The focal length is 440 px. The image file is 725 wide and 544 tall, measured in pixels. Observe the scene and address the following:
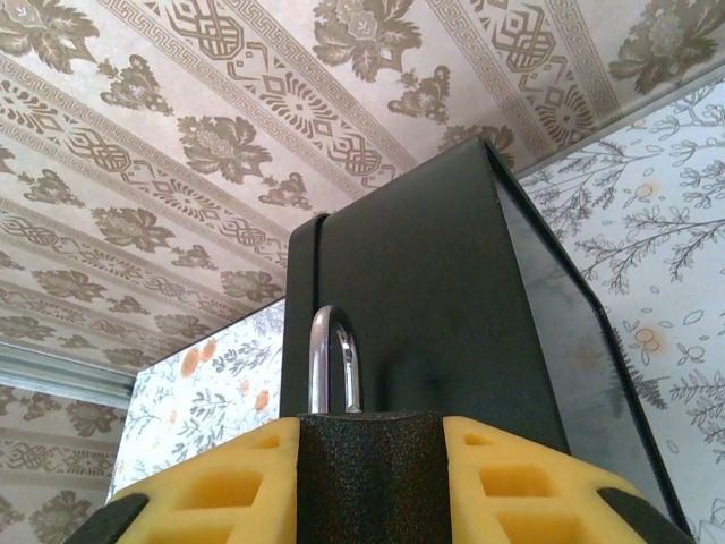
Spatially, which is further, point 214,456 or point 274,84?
point 274,84

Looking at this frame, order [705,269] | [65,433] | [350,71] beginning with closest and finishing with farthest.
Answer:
[705,269]
[350,71]
[65,433]

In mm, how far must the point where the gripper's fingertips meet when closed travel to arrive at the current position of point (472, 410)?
23

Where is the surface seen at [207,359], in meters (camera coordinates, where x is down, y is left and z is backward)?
(0.107, 0.193, -0.538)

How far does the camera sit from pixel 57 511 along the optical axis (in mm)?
586

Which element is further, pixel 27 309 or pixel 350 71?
pixel 27 309

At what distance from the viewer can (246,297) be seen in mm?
520

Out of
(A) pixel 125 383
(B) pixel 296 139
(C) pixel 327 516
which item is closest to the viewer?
(C) pixel 327 516

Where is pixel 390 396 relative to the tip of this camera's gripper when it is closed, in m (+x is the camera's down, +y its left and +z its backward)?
(-0.006, -0.005, -0.013)

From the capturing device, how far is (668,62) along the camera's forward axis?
0.291m

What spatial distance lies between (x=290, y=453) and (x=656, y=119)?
32.5 centimetres

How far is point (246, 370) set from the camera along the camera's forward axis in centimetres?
47.7

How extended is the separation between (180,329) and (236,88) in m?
0.379

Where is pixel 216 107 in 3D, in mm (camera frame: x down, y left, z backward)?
(-115, 104, -307)

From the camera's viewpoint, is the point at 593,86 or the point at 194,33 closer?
the point at 194,33

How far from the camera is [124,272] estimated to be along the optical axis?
0.468 metres

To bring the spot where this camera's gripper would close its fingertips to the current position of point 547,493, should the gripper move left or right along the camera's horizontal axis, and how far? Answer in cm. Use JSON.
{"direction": "right", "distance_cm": 2.7}

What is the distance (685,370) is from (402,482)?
0.223 meters

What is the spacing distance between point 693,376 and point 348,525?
0.230 m

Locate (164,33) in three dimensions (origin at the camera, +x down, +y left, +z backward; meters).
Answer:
(-0.144, 0.121, -0.264)

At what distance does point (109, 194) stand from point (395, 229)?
1.116 ft

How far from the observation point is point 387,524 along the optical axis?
0.224ft

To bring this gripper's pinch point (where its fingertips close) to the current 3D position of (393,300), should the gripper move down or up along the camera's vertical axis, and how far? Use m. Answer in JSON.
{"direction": "up", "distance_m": 0.028}

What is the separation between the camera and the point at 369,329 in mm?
118

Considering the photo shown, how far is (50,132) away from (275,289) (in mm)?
259

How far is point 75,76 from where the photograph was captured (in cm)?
28.5

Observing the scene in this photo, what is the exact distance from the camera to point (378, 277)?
123mm
